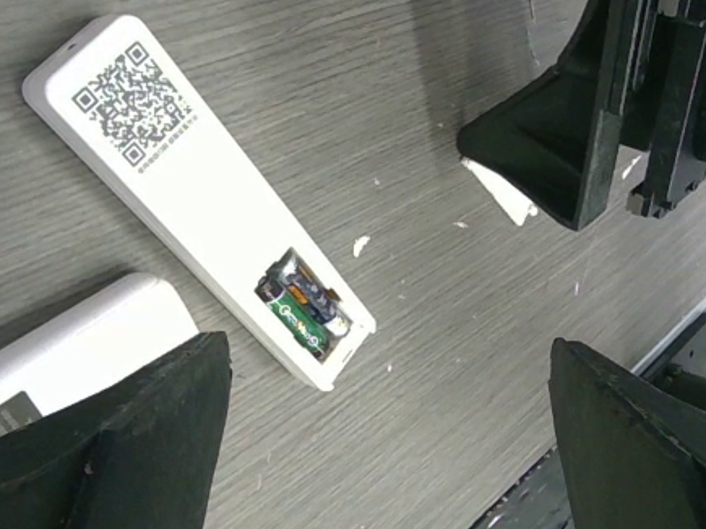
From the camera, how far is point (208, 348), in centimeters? 13.5 cm
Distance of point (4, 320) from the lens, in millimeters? 210 mm
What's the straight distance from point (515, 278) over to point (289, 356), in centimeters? 16.6 cm
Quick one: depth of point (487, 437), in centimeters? 38.9 cm
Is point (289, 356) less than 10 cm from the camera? Nope
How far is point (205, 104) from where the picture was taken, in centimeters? 21.5 cm
